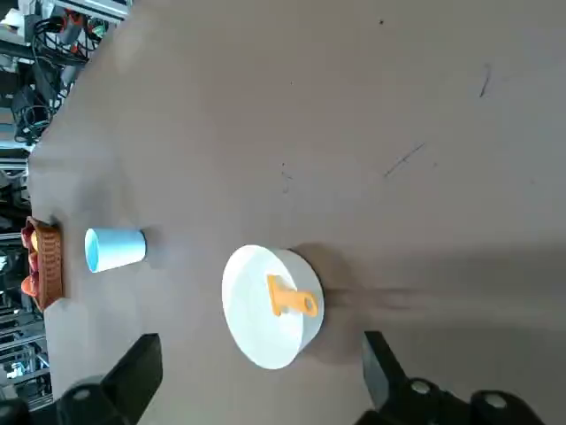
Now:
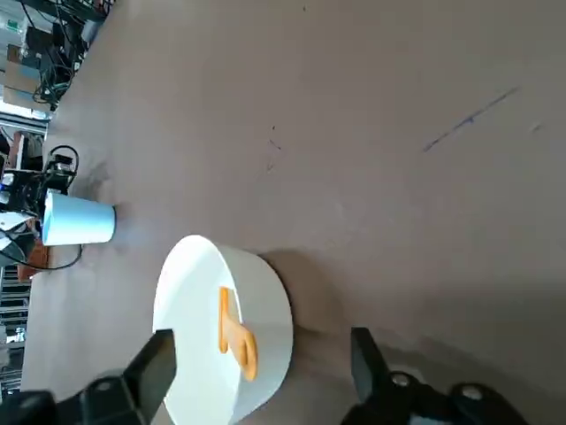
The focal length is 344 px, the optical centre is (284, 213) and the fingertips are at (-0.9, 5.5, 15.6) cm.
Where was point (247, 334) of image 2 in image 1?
[307, 293]
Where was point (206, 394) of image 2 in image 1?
[273, 343]
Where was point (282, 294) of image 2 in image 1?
[312, 272]
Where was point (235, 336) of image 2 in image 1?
[295, 298]
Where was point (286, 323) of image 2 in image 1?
[318, 289]
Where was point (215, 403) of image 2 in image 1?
[280, 346]
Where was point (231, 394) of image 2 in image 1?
[296, 332]
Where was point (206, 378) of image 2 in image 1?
[269, 334]
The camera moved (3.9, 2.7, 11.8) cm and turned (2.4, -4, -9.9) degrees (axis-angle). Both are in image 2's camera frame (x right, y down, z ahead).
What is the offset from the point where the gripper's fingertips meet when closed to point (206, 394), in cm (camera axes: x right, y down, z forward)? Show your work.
In image 1: (273, 343)
Lens distortion: small
Corrected for the turn = (273, 343) rotated by (-2.4, 4, 9.9) degrees = (273, 358)
Disparity in x = 273 - 206 = 67 px
Pixels from centre = 273 - 284 = -11 px
Depth = (focal length * move right - pixels from centre * move ahead) / disparity = (344 * 3.9 - (-11) * 11.8) / 67 = (1341.6 - (-129.8)) / 67 = 1471.4 / 67 = 22.0 cm
Right of the camera = (x - centre x) * depth / focal length = (206 - 284) * 22.0 / 344 = -5.0 cm
Down from the camera = (y - centre y) * depth / focal length = (394 - 213) * 22.0 / 344 = 11.6 cm
Offset = (right, down, depth) - fingertips = (-5.0, 11.6, 22.0) - (-0.9, 5.5, 15.6) = (-4.1, 6.1, 6.4) cm
Between the fingers? no
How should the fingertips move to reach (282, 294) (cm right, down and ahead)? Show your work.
In image 1: (312, 272)
Lens distortion: small
Corrected for the turn = (312, 272) rotated by (-2.4, 4, 9.9) degrees = (325, 293)
Disparity in x = 325 - 282 = 43 px
Pixels from centre = 325 - 284 = 41 px
Depth = (focal length * move right - pixels from centre * move ahead) / disparity = (344 * 3.9 - 41 * 11.8) / 43 = (1341.6 - 483.8) / 43 = 857.8 / 43 = 19.9 cm
Right of the camera = (x - centre x) * depth / focal length = (282 - 284) * 19.9 / 344 = -0.1 cm
Down from the camera = (y - centre y) * depth / focal length = (294 - 213) * 19.9 / 344 = 4.7 cm
Offset = (right, down, depth) - fingertips = (-0.1, 4.7, 19.9) - (-0.9, 5.5, 15.6) = (0.8, -0.8, 4.3) cm
Between the fingers? no
